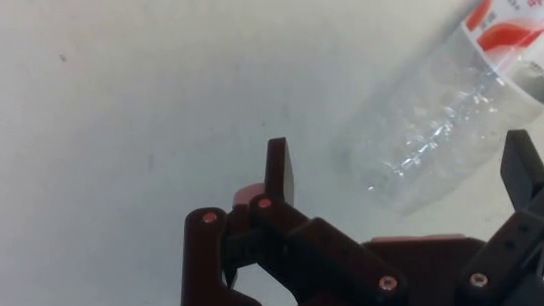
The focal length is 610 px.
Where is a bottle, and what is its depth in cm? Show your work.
Position in the image: (482, 93)
Opposite edges: (452, 28), (533, 118)
Size in the image = sqrt((533 - 452)^2 + (118 - 28)^2) = 121 px
Physical size ≈ 7.0 cm
Depth = focal length * physical size / size in the image = 610 * 7.0 / 121 = 35.3 cm
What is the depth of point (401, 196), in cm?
39.5
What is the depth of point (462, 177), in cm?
38.0
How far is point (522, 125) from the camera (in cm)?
35.1
